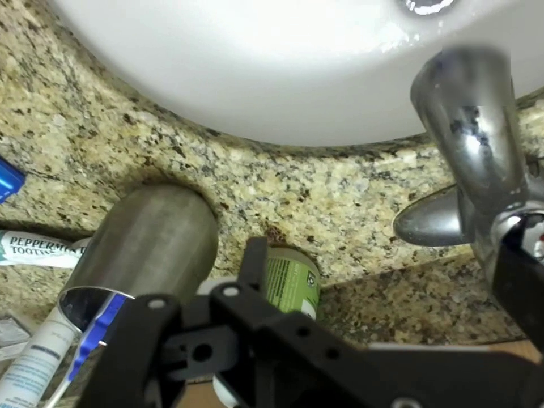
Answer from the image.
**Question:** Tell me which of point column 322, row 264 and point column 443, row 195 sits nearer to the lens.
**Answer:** point column 443, row 195

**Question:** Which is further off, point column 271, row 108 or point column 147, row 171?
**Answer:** point column 147, row 171

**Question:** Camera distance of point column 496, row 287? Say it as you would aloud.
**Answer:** fifteen centimetres

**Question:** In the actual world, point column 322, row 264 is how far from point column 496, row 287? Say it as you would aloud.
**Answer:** twenty-two centimetres

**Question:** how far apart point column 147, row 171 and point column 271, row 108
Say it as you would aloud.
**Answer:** eleven centimetres

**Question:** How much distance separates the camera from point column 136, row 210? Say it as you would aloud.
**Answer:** thirty centimetres

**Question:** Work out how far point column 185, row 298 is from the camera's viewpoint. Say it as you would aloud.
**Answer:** twenty-eight centimetres

